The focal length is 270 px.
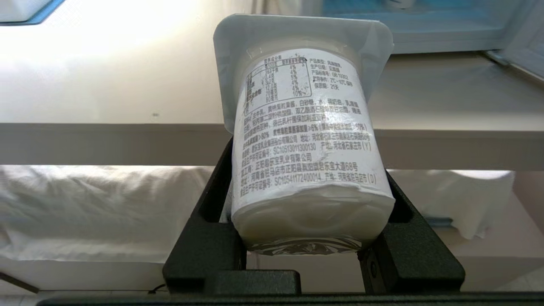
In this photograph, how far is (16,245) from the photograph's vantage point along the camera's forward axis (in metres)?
0.753

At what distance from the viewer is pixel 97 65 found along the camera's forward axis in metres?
0.460

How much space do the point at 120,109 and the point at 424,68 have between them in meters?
0.482

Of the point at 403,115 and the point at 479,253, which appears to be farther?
the point at 479,253

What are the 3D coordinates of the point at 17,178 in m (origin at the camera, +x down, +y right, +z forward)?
(0.062, -0.656, 0.703)

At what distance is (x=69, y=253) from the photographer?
750 mm

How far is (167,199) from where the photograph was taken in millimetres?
694

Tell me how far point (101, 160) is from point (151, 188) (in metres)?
0.268

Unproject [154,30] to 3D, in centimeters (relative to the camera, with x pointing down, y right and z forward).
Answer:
(-24.5, -23.6, 54.6)

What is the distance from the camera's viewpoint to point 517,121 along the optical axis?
0.382 m

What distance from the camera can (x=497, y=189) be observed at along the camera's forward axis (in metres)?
0.637

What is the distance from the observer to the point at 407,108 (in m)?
0.398

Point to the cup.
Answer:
(297, 127)

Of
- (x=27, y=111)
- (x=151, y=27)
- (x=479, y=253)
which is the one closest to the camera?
(x=27, y=111)

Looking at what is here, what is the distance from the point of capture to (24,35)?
0.528m

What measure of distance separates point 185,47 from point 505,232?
0.987 metres

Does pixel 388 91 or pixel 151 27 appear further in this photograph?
pixel 151 27

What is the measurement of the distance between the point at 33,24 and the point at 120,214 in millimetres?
460
